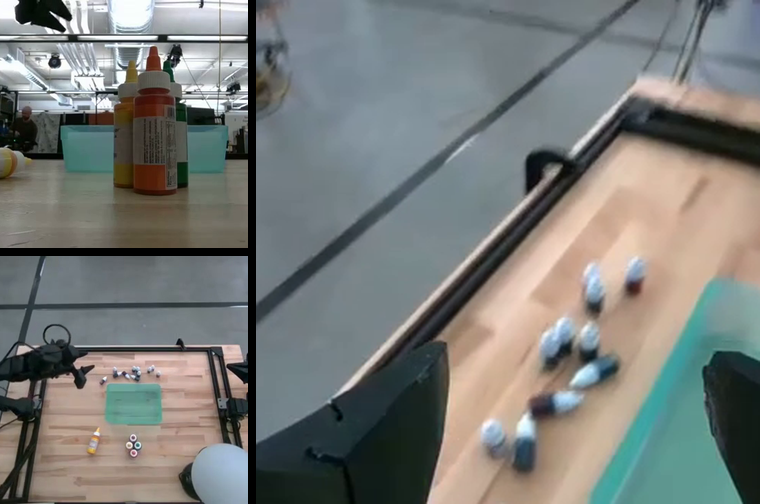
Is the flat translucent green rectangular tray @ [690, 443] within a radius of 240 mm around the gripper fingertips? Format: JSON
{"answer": false}
